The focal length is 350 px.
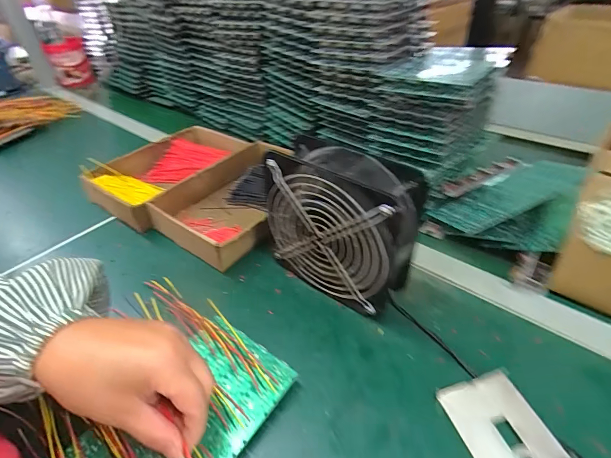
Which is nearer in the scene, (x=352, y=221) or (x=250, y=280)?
(x=352, y=221)

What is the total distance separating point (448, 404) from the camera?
297 mm

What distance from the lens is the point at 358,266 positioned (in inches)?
13.04

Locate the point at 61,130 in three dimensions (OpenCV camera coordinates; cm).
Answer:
(-62.3, -25.1, 83.6)

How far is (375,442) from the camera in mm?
278

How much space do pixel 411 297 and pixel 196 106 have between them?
675mm

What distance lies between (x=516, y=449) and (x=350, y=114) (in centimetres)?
40.7

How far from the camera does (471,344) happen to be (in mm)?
344

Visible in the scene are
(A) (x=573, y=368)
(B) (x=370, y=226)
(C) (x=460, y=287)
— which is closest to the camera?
(B) (x=370, y=226)

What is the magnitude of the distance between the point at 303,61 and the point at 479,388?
0.466 metres

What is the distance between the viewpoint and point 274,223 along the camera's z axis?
0.383 meters

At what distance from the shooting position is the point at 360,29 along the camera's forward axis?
0.440 m

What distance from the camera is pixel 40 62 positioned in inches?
40.16

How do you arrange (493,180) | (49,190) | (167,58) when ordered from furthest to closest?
(49,190), (167,58), (493,180)

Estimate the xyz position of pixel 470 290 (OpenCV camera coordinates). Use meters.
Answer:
(0.180, 0.066, 0.396)

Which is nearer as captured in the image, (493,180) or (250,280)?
(250,280)

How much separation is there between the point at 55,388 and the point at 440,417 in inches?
11.04

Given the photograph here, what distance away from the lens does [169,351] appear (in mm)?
223

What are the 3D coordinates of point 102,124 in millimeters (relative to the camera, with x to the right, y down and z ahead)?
(-498, -258, 808)

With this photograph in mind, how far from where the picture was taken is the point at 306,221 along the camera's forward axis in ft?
1.124

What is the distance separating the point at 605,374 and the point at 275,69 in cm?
57.1

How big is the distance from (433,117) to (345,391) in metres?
0.329

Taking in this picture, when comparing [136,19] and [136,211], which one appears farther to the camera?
[136,19]
